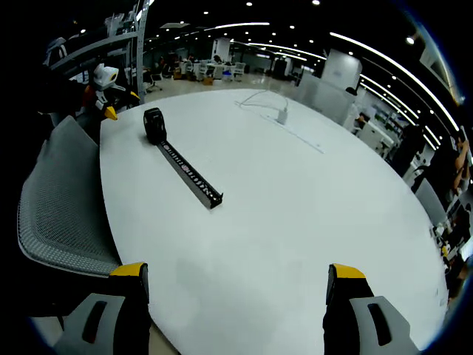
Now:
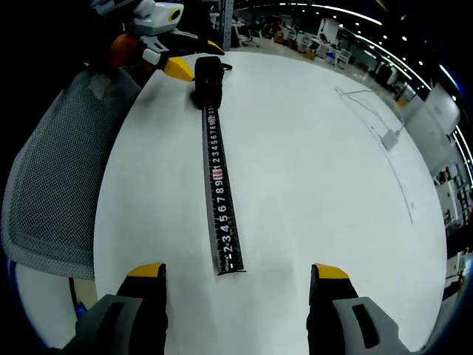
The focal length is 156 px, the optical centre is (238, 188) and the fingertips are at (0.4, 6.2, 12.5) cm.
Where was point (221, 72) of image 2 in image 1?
[162, 119]
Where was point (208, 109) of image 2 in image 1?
[161, 143]
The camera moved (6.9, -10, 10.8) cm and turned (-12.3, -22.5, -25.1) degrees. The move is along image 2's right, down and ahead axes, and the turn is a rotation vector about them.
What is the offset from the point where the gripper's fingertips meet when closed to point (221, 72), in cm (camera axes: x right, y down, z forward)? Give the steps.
Same point in image 1: (162, 119)
Lens distortion: too large to triangulate
Depth ≈ 20.6 cm
Right of the camera ≈ -2.9 cm
Down from the camera ≈ -19.4 cm
From the fingertips = (right, down, depth) - fingertips = (-2.9, -19.4, 20.6) - (0.4, 6.2, 12.5) = (-3.3, -25.6, 8.1) cm
If I closed now, would that point be between the fingertips? no
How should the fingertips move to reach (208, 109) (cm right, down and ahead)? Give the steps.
Same point in image 1: (161, 143)
Lens distortion: too large to triangulate
Depth ≈ 22.2 cm
Right of the camera ≈ -4.7 cm
Down from the camera ≈ -12.5 cm
From the fingertips = (right, down, depth) - fingertips = (-4.7, -12.5, 22.2) - (0.4, 6.2, 12.5) = (-5.1, -18.7, 9.7) cm
If I closed now, would that point be between the fingertips? no
